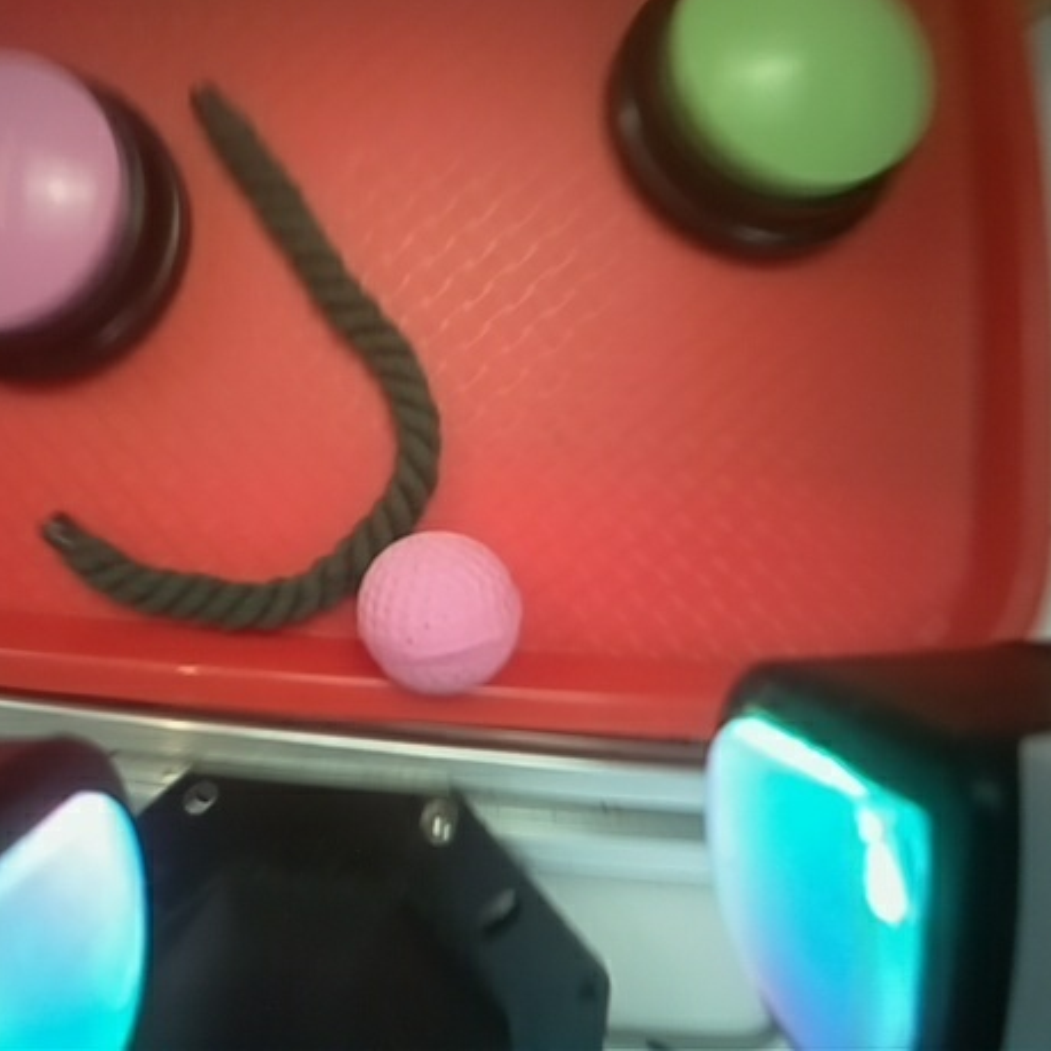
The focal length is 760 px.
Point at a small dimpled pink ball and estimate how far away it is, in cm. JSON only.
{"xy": [436, 598], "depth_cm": 18.3}
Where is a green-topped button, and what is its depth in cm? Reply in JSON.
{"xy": [797, 67], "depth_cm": 18.3}
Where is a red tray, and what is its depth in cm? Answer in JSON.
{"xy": [722, 461], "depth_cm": 21.5}
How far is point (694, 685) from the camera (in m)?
0.20
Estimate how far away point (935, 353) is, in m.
0.22
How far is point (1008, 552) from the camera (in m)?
0.20
